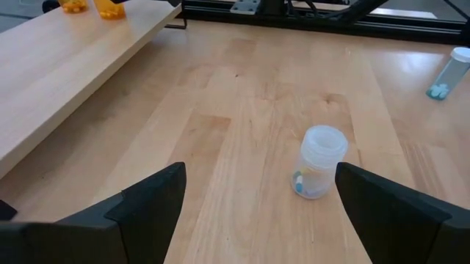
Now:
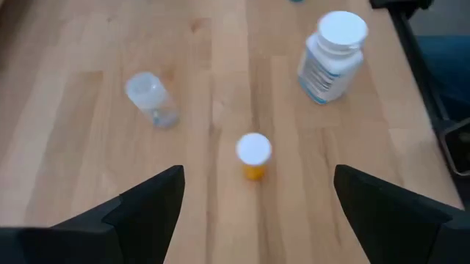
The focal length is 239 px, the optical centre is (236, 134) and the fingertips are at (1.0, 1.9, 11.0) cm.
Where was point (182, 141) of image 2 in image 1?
[333, 220]
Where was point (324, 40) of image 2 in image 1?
out of view
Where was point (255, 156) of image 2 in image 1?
out of view
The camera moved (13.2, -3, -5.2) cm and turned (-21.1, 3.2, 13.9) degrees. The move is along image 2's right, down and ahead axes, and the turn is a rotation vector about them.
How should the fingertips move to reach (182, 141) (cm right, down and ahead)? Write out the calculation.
Match in image 1: (333, 220)
Lens distortion: small
Without the rotation = (333, 220) rotated by (21.1, -3.2, -13.9) degrees = (320, 106)
Parallax in x = 320 - 182 = 138 px
Pixels from centre = 320 - 236 = 84 px
Depth = (focal length × move right - pixels from centre × move ahead) / parallax = (239 × 13.2 - 84 × (-5.2)) / 138 = (3154.8 - (-436.8)) / 138 = 3591.6 / 138 = 26.0 cm
Right of the camera = (x - centre x) × depth / focal length = (182 - 236) × 26.0 / 239 = -5.9 cm
Down from the camera = (y - centre y) × depth / focal length = (141 - 134) × 26.0 / 239 = 0.8 cm
Offset = (right, down, depth) - fingertips = (-5.9, 0.8, 26.0) - (1.0, 1.9, 11.0) = (-6.9, -1.1, 15.0) cm
Is that point where the fingertips would close? no
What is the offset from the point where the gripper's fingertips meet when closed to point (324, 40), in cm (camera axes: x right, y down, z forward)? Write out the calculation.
Match in image 1: out of view, so can't triangulate
Estimated depth ≈ 19.8 cm
Right of the camera ≈ 7.4 cm
Down from the camera ≈ -7.9 cm
Offset = (right, down, depth) - fingertips = (7.4, -7.9, 19.8) - (1.0, 1.9, 11.0) = (6.4, -9.8, 8.8) cm
Is that point where the fingertips would close? no
